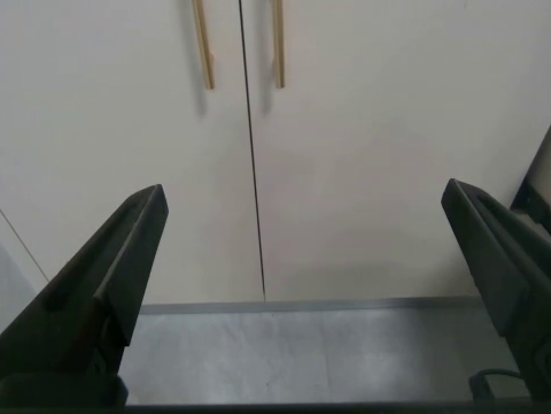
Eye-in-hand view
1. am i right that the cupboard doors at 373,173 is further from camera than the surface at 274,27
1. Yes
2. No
1. Yes
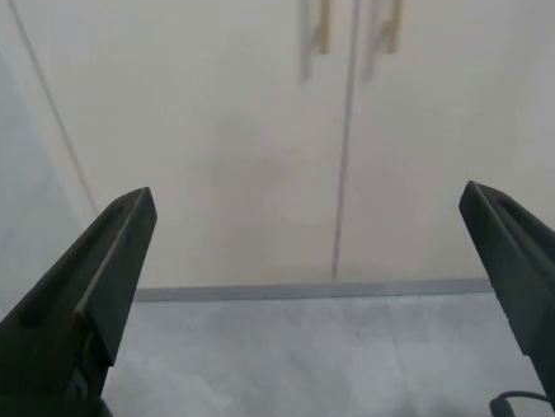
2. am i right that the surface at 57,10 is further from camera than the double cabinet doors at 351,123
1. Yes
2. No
2. No
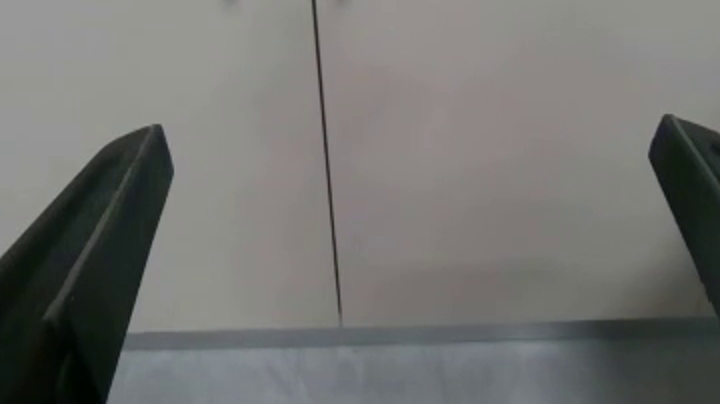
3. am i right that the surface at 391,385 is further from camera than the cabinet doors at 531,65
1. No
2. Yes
2. Yes
